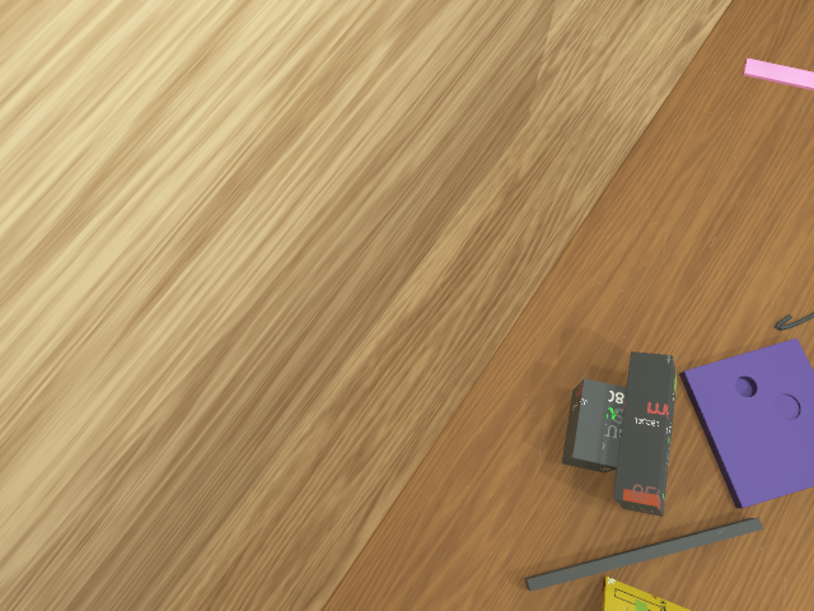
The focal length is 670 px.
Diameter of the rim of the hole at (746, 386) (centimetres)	1.9
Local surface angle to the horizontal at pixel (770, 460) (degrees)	0
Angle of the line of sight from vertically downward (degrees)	19
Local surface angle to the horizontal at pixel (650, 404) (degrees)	22
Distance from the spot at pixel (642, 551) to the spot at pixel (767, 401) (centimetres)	17.7
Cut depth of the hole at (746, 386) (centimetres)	1.0
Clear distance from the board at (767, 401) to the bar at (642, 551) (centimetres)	1.0
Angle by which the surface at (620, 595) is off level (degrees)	43
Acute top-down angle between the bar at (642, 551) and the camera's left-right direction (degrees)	14
